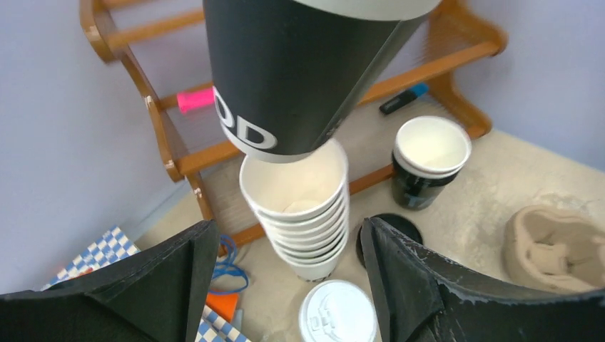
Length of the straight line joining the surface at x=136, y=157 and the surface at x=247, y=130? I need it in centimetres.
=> 38.6
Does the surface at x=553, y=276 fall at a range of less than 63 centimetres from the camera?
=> Yes
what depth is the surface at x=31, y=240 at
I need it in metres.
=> 0.379
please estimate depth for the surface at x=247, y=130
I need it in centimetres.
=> 12.6
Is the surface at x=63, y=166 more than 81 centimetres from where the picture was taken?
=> No
